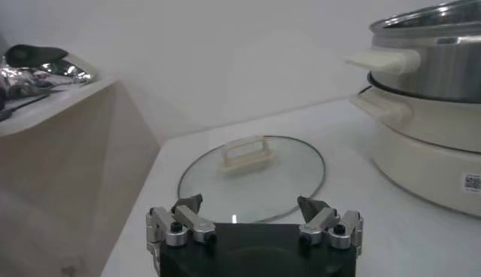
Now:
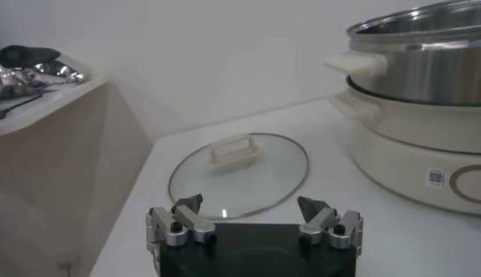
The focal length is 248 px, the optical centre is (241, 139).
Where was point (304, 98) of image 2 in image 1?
[315, 99]
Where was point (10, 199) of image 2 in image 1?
[15, 201]
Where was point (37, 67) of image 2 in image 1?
[45, 67]
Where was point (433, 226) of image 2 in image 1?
[470, 238]
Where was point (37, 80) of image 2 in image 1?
[44, 80]
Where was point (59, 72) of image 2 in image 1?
[67, 72]
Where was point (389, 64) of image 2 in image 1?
[422, 59]
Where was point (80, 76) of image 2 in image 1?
[88, 76]
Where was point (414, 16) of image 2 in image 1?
[442, 12]
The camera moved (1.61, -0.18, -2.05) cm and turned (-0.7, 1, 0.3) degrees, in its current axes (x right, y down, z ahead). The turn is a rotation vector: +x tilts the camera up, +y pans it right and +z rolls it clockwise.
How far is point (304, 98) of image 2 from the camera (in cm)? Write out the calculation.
Same point in image 1: (315, 99)
Lens distortion: small
Corrected for the turn = (315, 99) rotated by (0.7, -1, -0.3) degrees = (310, 96)
Disparity in x = 310 - 304 = 6 px, too small to triangulate
Depth by eye: about 72.8 cm
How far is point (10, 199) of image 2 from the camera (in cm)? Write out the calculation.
Same point in image 1: (15, 201)
Lens distortion: small
Corrected for the turn = (15, 201) rotated by (0.7, -1, -0.3) degrees = (8, 200)
Disparity in x = 8 - 10 = -2 px, too small to triangulate
Depth by eye: about 78.9 cm
